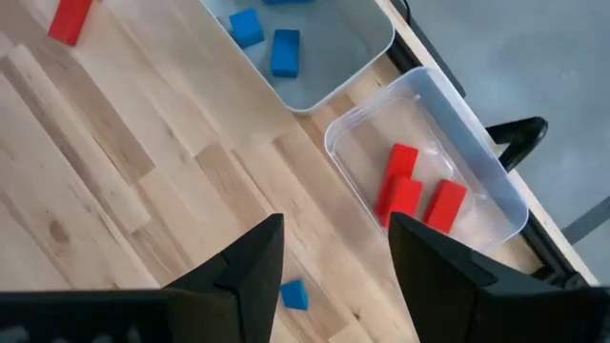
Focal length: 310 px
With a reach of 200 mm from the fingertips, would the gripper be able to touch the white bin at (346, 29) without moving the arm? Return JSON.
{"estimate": false}
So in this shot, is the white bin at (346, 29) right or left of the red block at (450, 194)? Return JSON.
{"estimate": "left"}
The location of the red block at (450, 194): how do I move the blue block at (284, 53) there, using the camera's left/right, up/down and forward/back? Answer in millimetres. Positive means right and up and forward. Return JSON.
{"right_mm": 199, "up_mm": -168, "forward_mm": 3}
